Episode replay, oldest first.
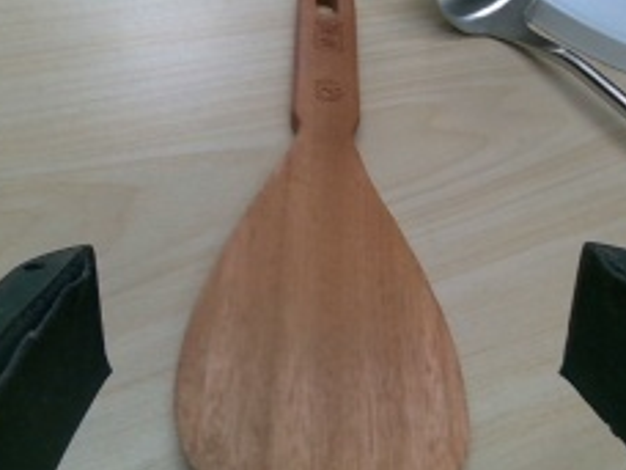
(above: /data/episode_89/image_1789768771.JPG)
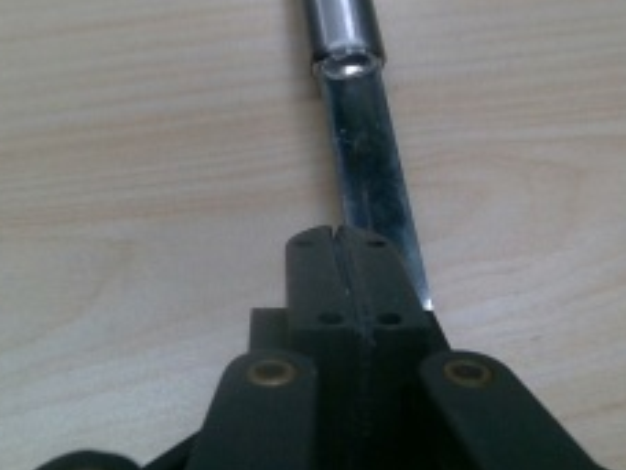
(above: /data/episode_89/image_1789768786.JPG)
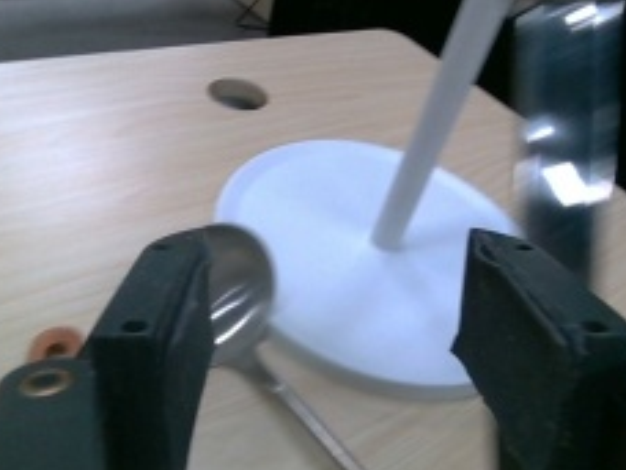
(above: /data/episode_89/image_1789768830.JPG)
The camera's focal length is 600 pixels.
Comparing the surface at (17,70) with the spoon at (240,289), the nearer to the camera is the spoon at (240,289).
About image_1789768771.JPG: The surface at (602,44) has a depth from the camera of 269 mm.
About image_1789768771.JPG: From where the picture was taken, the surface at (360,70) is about 239 mm away.
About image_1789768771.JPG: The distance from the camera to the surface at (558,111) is 246 mm.
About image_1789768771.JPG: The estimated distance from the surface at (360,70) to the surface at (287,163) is 69 mm.
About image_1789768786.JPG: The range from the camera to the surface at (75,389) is 133 mm.
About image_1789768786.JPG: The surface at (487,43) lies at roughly 188 mm from the camera.
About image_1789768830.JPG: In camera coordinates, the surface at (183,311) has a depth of 82 mm.
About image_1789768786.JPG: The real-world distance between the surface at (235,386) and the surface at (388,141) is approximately 100 mm.
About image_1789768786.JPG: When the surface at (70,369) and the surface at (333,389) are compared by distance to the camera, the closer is the surface at (333,389).
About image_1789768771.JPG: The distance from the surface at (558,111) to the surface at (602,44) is 50 mm.
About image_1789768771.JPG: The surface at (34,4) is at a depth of 227 mm.
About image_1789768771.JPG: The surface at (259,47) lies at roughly 235 mm from the camera.
